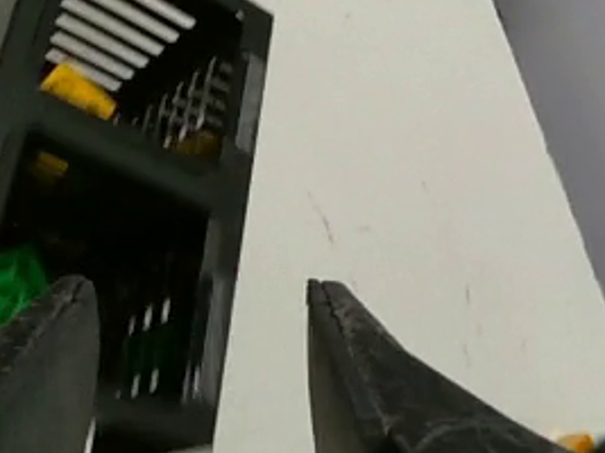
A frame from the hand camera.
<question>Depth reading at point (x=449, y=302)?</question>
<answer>0.604m.</answer>
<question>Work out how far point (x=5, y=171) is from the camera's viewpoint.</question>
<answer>0.273m, roughly.</answer>
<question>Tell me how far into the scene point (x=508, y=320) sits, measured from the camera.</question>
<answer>I'd estimate 0.638m.</answer>
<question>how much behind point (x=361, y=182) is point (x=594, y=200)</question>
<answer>Approximately 0.202m.</answer>
